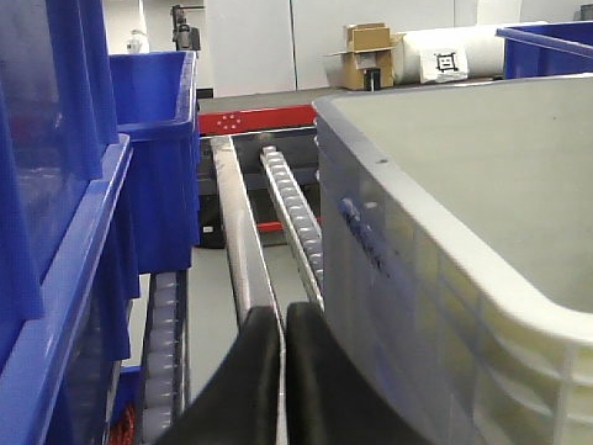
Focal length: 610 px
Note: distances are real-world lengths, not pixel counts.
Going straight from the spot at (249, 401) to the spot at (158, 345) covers 50.0 centimeters.
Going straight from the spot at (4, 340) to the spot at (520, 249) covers 35.2 centimeters.
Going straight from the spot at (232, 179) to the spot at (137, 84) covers 25.8 centimeters.
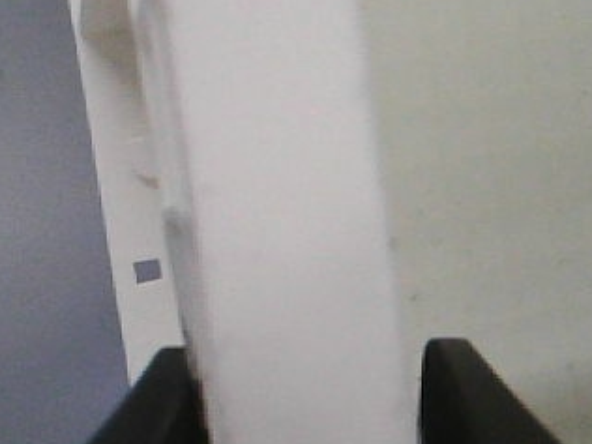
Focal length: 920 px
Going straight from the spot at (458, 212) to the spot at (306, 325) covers 23.0 centimeters.
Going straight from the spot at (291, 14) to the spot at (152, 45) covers 1.4 centimeters.
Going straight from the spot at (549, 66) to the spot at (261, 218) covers 25.3 centimeters.
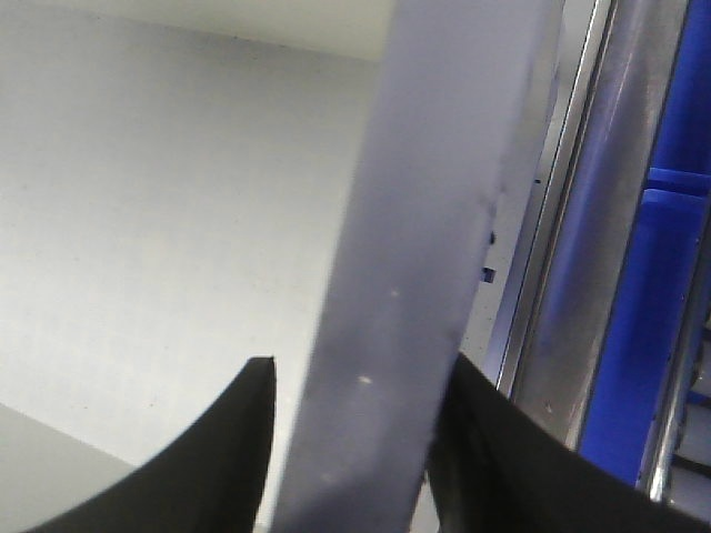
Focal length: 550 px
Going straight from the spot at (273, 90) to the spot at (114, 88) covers 10.8 centimeters.
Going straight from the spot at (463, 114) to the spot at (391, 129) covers 0.9 centimeters.
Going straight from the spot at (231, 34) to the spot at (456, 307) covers 27.3 centimeters.
